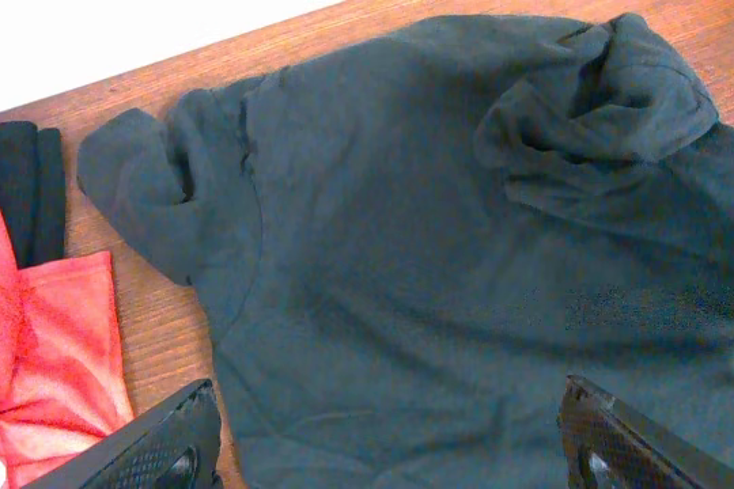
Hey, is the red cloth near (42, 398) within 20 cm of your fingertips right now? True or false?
False.

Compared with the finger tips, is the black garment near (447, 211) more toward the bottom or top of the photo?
Top.

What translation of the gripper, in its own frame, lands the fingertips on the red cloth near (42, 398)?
Left by 21.4 cm, down by 13.0 cm and forward by 12.8 cm.

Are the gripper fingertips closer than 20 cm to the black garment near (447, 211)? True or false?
False.

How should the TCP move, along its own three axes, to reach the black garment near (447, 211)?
Right by 4.0 cm, down by 4.6 cm and forward by 22.7 cm.

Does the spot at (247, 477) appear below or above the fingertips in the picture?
Below.

